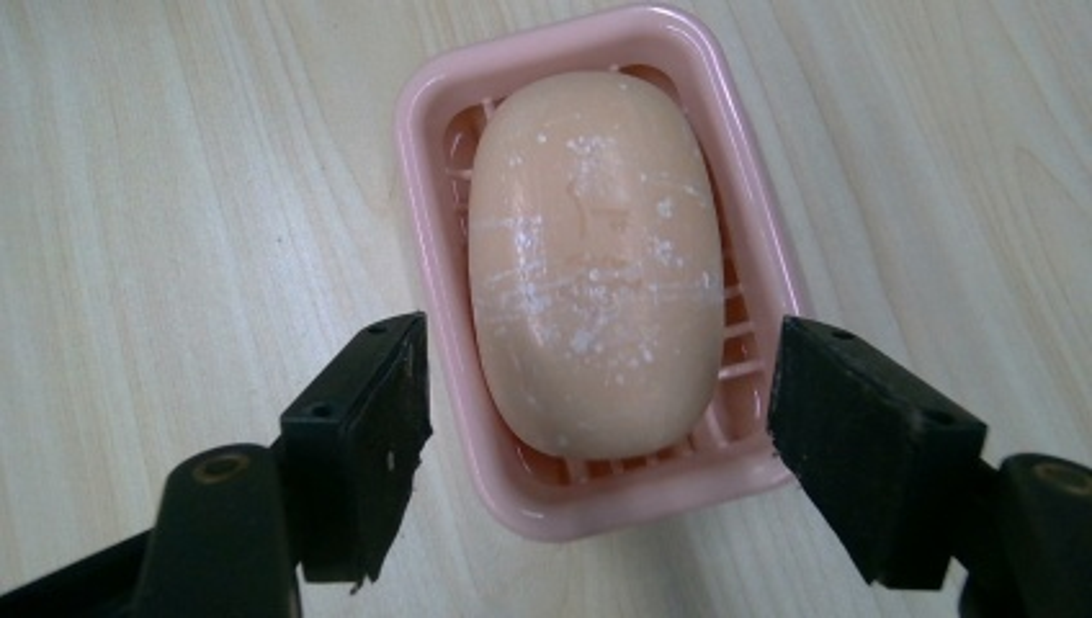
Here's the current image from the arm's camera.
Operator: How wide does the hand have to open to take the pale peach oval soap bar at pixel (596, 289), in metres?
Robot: 0.057 metres.
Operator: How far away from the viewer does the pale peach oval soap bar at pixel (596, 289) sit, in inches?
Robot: 4.8 inches.
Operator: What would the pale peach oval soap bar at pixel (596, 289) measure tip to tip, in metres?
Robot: 0.089 metres.
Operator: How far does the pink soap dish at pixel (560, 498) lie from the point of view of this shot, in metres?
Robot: 0.130 metres.
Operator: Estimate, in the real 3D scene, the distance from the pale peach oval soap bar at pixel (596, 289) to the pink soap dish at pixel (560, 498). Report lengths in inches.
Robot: 1.9 inches.
